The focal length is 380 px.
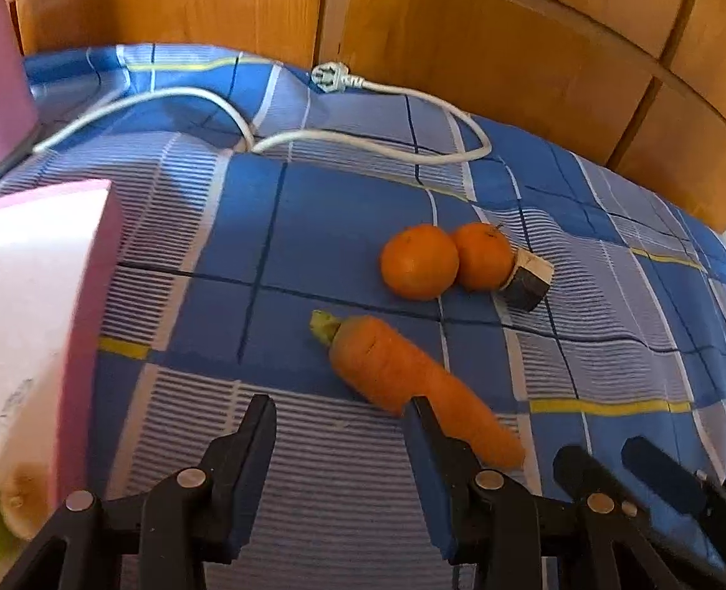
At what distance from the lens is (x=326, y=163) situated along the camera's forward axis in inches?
9.43

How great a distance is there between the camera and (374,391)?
0.475ft

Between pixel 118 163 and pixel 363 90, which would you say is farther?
pixel 363 90

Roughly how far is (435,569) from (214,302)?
5.86 inches

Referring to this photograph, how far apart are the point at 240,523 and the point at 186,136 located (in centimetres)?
22.6

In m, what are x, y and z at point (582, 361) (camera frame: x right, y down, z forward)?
(0.130, 0.038, 0.197)

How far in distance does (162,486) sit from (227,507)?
0.051 feet

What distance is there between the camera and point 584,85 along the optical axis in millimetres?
334

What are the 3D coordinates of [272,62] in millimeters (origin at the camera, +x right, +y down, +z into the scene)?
(-82, -219, 305)

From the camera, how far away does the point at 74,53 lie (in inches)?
10.02

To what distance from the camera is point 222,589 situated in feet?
0.312

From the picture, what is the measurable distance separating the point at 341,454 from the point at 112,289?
0.132 meters

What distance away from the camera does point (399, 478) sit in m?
0.138

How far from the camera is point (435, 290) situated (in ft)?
0.621

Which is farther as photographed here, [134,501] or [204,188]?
[204,188]

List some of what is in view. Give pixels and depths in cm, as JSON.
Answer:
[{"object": "small cut stub", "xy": [527, 282], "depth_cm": 19.5}, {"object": "pink-rimmed white tray", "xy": [86, 294], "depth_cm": 12.6}, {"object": "carrot", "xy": [404, 375], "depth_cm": 14.2}]

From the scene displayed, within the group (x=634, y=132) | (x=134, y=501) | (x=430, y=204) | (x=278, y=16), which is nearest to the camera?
(x=134, y=501)

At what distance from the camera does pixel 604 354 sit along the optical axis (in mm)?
203
